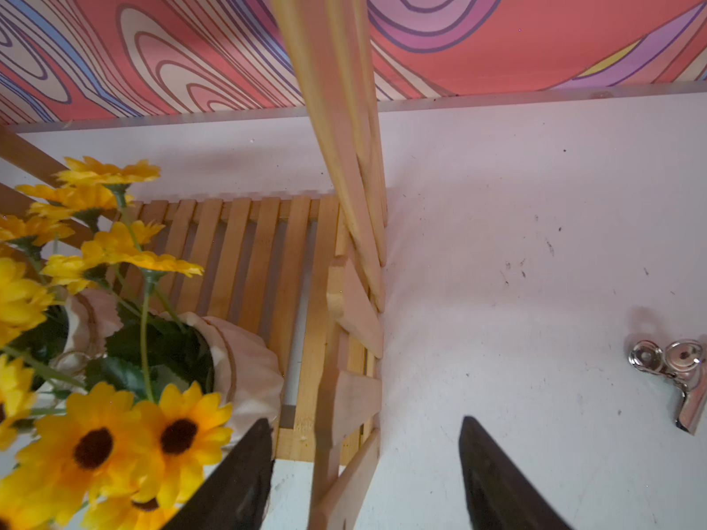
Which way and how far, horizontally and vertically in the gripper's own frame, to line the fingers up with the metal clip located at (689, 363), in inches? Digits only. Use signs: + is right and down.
(+8.7, +2.4)
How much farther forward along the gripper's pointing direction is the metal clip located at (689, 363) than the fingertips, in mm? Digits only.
94
